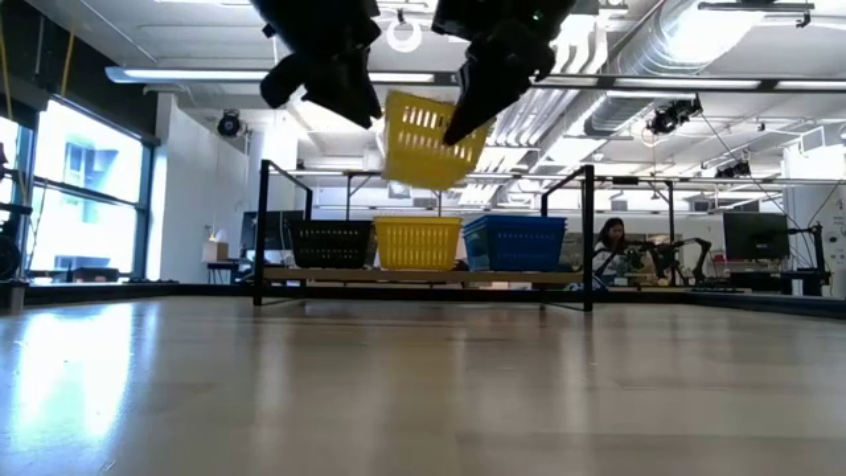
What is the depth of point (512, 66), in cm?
37.4
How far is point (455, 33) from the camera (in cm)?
43.2
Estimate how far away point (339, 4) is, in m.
0.412
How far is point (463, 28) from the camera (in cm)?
41.0
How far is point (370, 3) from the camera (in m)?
0.430
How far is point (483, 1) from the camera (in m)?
0.376
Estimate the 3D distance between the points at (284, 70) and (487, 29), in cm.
18.8
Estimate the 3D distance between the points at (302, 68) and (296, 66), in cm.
0.5
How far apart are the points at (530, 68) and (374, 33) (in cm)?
24.6
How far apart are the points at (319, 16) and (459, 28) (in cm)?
13.8
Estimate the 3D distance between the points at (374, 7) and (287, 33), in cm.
9.4
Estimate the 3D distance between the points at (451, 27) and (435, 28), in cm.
2.5
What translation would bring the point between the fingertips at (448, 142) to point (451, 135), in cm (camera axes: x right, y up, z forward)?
0.2, 0.5, -0.7
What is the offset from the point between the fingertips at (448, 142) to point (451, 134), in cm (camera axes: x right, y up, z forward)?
0.2, 0.6, -0.7
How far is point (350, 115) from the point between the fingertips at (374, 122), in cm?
3.1
